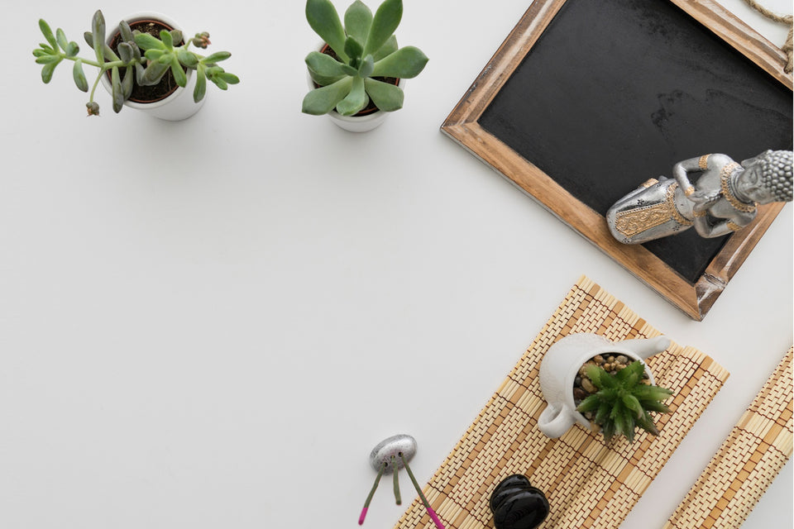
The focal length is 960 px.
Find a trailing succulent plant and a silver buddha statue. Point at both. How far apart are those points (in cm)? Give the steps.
Trailing succulent plant: at (132, 60), depth ≈ 68.1 cm
Silver buddha statue: at (702, 197), depth ≈ 69.0 cm
Difference in the image plane ≈ 42.0 cm
Depth difference = 69.0 − 68.1 = 0.9 cm
Total distance = √(difference in the image plane² + depth difference²) = √(42.0² + 0.9²) = 42.0 cm
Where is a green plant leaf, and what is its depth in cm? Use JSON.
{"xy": [401, 64], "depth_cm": 67.8}
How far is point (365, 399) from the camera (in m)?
0.776
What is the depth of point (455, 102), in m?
0.782
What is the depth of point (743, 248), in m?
0.778
